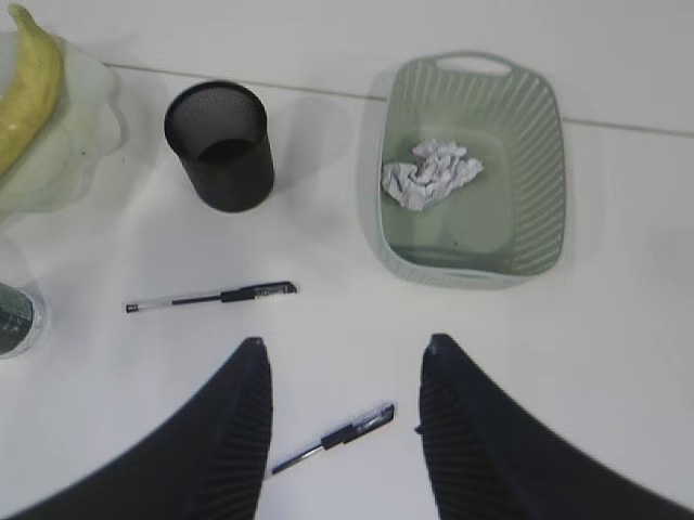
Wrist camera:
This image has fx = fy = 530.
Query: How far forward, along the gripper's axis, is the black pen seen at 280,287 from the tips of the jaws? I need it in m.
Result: ~0.330 m.
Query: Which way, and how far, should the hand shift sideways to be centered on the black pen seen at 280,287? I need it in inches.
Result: 2.1 in to the left.
